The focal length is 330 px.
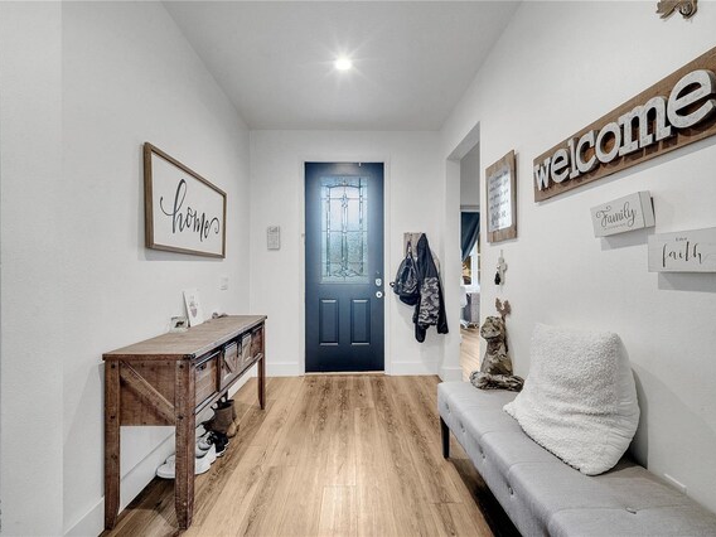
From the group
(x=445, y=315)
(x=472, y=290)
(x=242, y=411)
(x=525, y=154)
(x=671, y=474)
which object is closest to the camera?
(x=671, y=474)

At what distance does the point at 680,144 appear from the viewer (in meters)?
1.00

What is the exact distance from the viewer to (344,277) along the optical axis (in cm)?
362

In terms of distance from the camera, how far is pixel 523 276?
1.93 metres

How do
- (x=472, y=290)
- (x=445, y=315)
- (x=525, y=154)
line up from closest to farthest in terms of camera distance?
(x=525, y=154), (x=445, y=315), (x=472, y=290)

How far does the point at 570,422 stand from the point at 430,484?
0.89m

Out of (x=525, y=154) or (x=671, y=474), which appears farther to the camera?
(x=525, y=154)

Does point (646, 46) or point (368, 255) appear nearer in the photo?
point (646, 46)

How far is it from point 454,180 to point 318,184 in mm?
1456

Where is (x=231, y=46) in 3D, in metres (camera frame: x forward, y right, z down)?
(2.24, -0.87, -1.52)

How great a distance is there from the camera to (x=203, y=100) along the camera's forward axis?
2.44 metres

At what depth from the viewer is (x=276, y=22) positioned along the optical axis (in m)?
2.01

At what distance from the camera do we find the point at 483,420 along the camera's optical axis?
1.48m

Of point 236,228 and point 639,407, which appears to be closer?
point 639,407

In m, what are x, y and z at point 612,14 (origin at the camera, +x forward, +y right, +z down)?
(1.26, 0.97, -0.97)

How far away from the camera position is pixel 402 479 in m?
1.77

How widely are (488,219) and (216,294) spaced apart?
7.25 ft

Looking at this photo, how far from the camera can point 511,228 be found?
2.06m

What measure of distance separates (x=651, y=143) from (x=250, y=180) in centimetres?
333

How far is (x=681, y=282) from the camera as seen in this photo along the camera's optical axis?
101 cm

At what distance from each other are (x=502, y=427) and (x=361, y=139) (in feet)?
10.1

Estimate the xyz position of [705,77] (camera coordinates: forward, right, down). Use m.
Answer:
(0.91, 0.96, -0.53)

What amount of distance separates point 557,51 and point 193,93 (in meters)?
2.23
